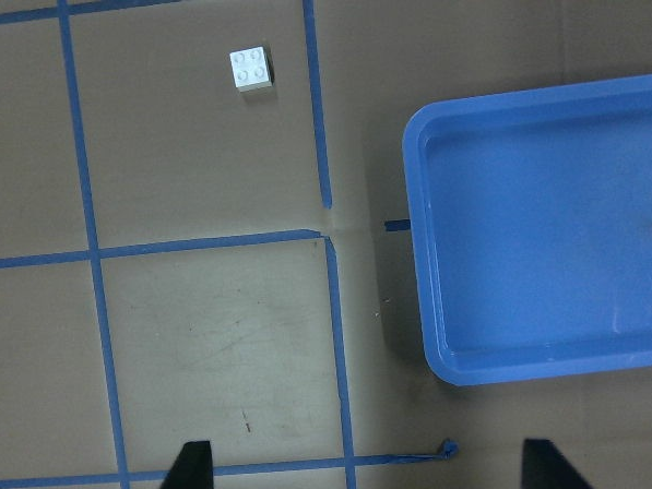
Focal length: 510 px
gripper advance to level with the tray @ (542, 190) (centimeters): 34.3
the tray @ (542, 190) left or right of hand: right
